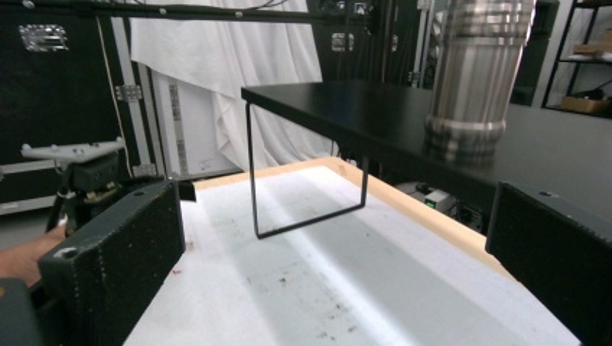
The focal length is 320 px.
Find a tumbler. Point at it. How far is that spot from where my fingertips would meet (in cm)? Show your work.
Where the fingertips would meet: at (330, 190), depth ~ 11.2 cm
Tumbler: at (477, 71), depth ~ 15.4 cm
Ahead = object depth - fingertip depth = 15.4 - 11.2 = 4.2 cm
Right of the fingertips ~ 7.6 cm
Down from the fingertips ~ -5.7 cm
Straight-line distance = sqrt(ahead**2 + right**2 + down**2) = sqrt(4.2**2 + 7.6**2 + (-5.7)**2) = 10.4 cm
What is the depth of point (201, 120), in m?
1.890
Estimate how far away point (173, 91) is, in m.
1.767
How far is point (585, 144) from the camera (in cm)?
19.5
